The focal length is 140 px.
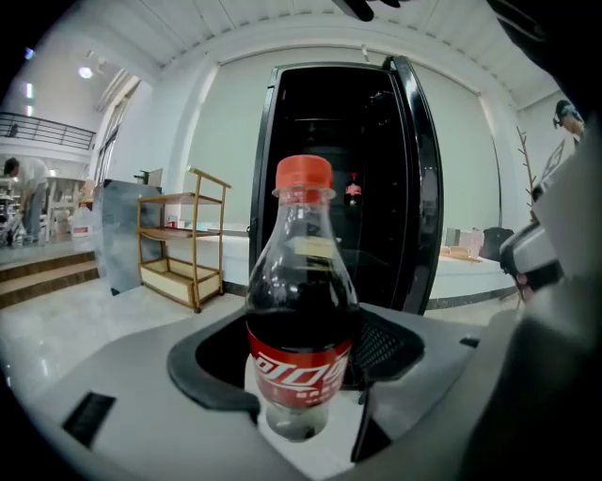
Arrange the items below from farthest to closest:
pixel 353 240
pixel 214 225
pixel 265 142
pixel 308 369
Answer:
pixel 214 225 > pixel 353 240 > pixel 265 142 > pixel 308 369

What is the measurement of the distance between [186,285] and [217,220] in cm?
64.2

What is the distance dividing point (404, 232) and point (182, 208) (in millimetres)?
1635

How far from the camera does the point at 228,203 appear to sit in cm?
109.5

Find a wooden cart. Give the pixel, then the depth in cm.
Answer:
[182, 248], 99.9 cm

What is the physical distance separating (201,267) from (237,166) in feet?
2.842

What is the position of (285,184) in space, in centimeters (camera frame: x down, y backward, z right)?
(-3.5, -8.6, -0.9)

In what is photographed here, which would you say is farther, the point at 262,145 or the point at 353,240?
the point at 353,240

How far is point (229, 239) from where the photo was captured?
104.2 cm

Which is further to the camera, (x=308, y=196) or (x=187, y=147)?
(x=187, y=147)

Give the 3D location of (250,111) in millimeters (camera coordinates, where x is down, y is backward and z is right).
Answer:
(-1158, -986, -445)

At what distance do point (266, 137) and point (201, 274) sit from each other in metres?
1.091

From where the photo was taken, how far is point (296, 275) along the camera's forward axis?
0.082m

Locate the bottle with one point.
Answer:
(302, 309)

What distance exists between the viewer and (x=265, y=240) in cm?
34.3

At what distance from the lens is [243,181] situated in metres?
1.059

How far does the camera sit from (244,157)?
1037mm

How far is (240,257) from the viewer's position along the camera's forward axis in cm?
92.1

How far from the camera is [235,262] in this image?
0.931 metres
